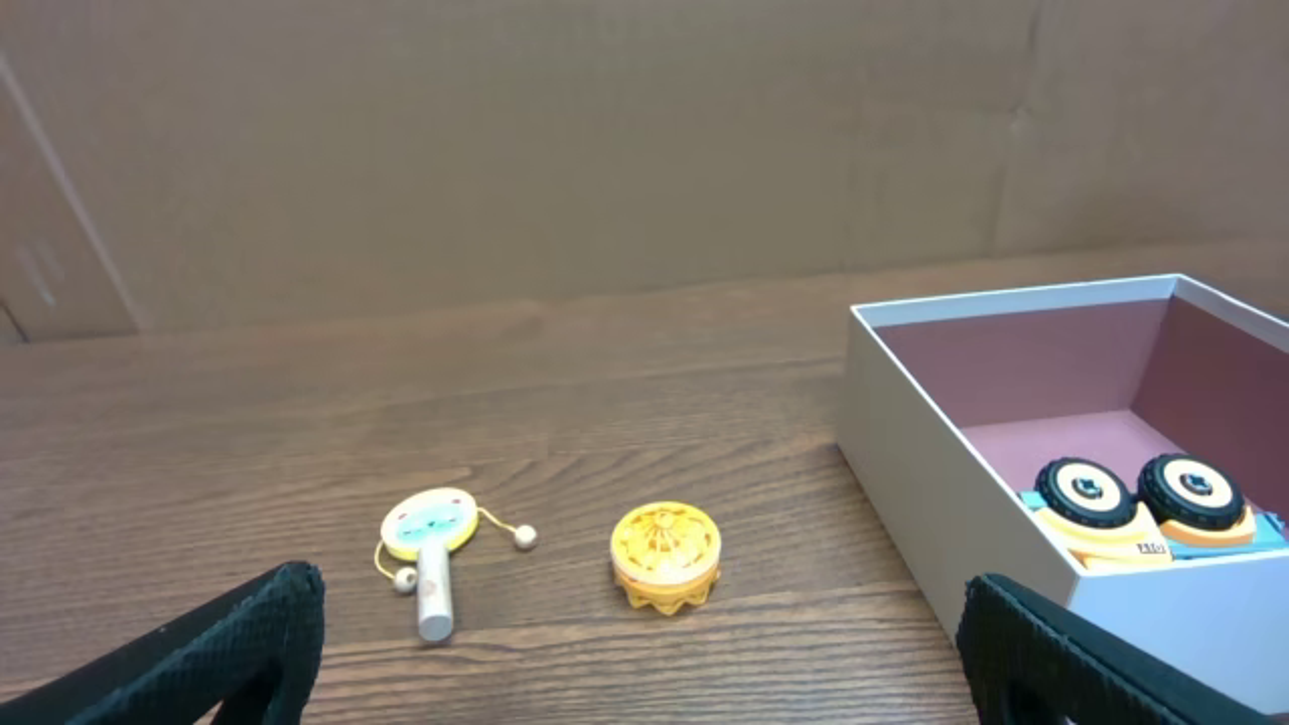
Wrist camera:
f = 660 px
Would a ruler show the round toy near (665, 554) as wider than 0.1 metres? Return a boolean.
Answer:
False
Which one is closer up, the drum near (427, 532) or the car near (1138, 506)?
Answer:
The car
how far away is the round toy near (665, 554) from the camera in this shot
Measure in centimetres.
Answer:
29.8 centimetres
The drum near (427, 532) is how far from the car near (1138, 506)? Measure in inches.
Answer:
12.4 inches
